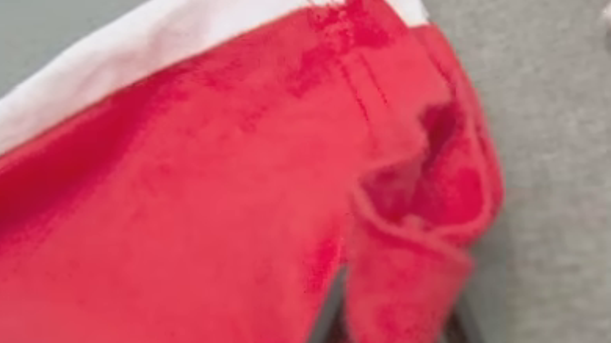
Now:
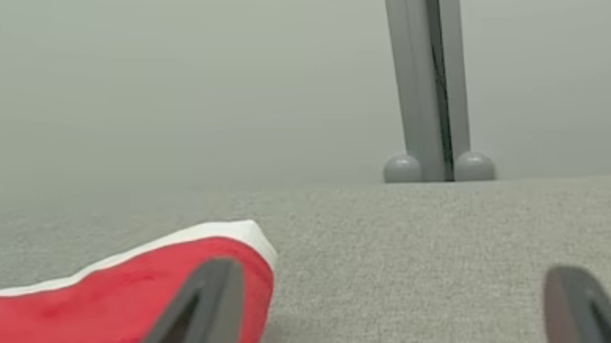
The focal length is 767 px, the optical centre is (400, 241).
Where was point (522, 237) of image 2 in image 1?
out of view
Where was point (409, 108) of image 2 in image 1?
out of view
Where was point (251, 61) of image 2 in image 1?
out of view
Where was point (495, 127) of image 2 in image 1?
out of view
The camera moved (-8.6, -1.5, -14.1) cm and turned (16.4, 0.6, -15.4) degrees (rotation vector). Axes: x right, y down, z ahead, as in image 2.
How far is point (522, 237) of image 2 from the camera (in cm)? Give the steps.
In image 1: out of view, so can't triangulate
Depth by eye ≈ 38.7 cm
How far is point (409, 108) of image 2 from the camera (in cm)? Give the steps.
In image 1: out of view, so can't triangulate
Depth by eye ≈ 73.9 cm
